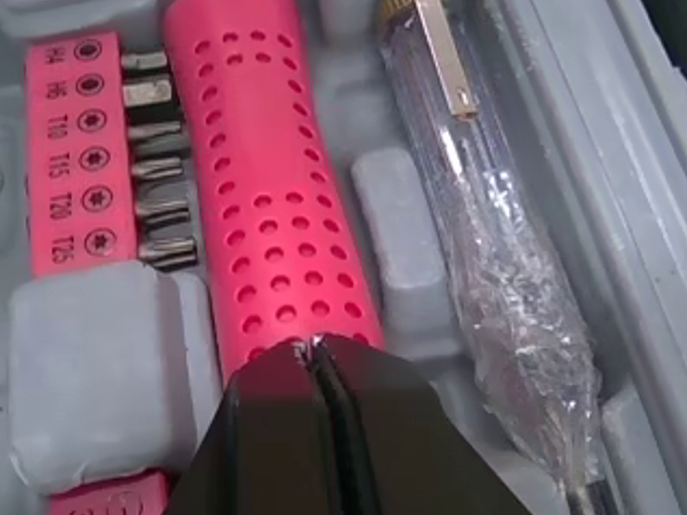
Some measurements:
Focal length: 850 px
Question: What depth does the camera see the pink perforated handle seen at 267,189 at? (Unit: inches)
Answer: 4.8 inches

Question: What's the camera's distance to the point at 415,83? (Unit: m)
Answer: 0.137 meters

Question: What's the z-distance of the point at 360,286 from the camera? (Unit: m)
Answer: 0.116 meters

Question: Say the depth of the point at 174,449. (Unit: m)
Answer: 0.105 meters

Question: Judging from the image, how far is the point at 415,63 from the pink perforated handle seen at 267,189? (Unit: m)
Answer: 0.034 meters

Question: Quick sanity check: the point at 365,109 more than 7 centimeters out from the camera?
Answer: yes

